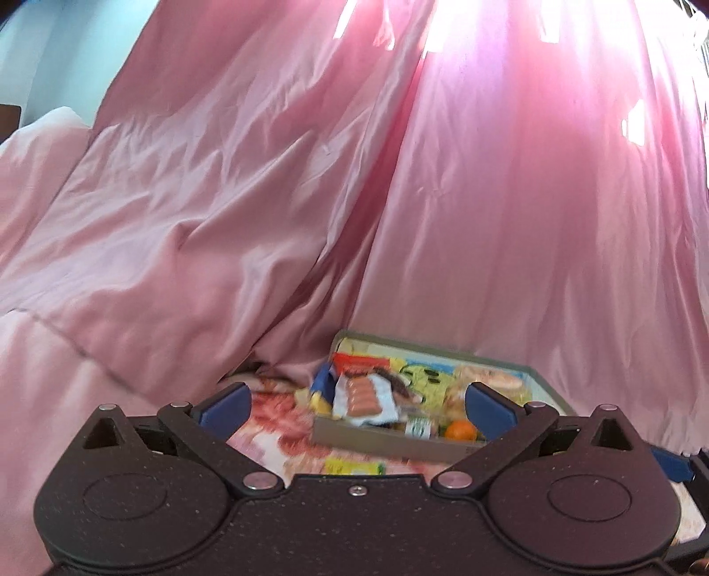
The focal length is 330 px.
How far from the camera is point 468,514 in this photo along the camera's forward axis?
1.93 inches

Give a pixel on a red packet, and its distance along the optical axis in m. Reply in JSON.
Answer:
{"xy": [359, 362], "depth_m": 0.447}

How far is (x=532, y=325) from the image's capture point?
537 millimetres

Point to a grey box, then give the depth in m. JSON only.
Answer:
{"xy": [381, 441], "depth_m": 0.296}

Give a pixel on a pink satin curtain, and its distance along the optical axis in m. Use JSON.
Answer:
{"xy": [443, 200], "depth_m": 0.449}

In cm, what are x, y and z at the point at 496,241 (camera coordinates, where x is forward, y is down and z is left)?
(48.6, -10.1, -21.9)

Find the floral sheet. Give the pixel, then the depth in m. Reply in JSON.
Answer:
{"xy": [275, 426], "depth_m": 0.318}

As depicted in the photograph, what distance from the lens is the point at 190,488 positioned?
0.05 metres

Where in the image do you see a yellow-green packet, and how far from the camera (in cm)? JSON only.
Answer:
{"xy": [355, 466], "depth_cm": 29.2}

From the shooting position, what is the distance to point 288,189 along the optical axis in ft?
1.57

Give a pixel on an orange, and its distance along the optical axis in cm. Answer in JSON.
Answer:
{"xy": [461, 430], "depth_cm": 31.3}

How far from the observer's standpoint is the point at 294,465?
289 mm

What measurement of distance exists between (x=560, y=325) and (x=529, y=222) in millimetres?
213

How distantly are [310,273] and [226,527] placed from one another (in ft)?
1.43

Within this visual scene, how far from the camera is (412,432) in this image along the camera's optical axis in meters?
0.31

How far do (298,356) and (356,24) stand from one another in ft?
1.79

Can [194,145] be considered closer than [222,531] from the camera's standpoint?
No

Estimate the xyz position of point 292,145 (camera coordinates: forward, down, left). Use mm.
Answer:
(478, -256, 104)

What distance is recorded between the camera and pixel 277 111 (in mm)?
456

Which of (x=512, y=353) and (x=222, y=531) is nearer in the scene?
(x=222, y=531)

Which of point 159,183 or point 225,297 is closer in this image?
point 225,297

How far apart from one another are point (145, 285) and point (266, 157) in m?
0.32

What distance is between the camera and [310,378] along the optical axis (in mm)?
379
